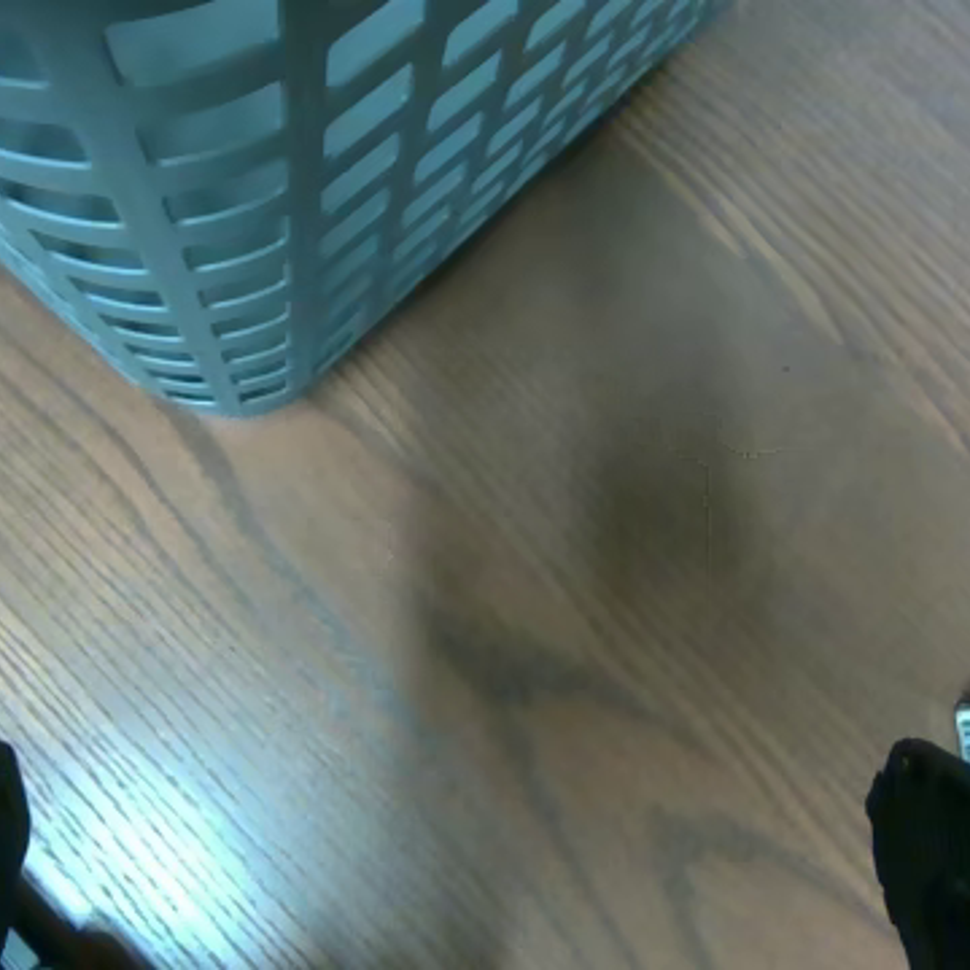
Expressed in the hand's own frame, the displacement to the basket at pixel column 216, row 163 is 1.6 in to the left, 2.2 in up and 3.9 in forward.
